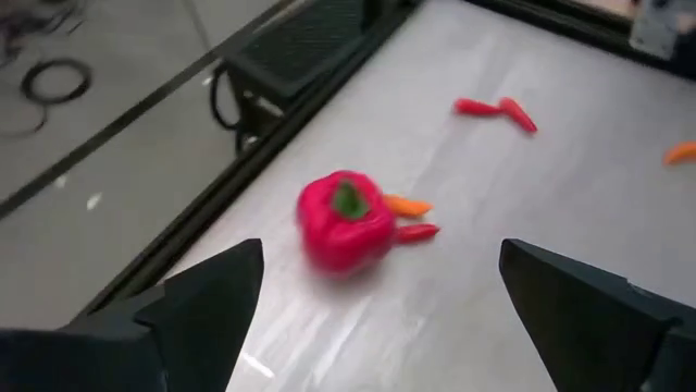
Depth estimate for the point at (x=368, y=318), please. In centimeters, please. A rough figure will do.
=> Around 28 centimeters
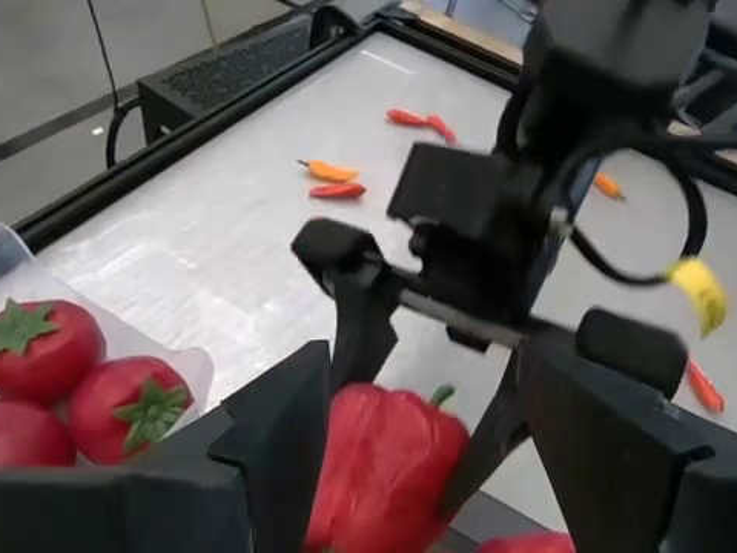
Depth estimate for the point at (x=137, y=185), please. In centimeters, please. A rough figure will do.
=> Around 48 centimeters
